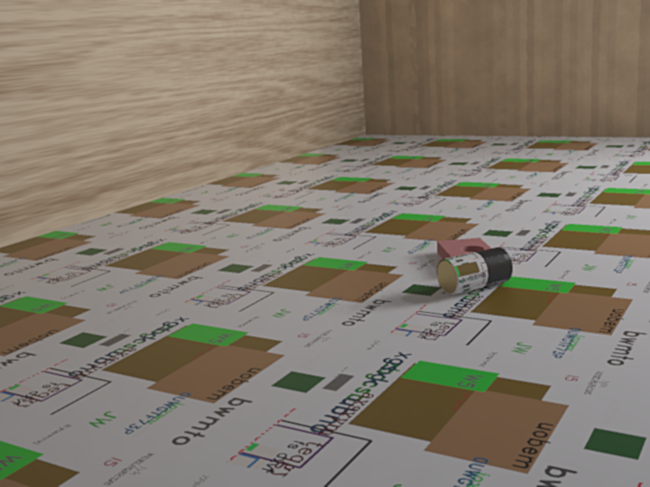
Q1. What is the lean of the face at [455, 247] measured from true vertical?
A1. approx. 90°

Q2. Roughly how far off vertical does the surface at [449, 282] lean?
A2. approx. 0°

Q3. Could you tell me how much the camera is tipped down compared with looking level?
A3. approx. 15°

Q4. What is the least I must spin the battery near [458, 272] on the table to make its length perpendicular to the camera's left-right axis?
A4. approx. 63°

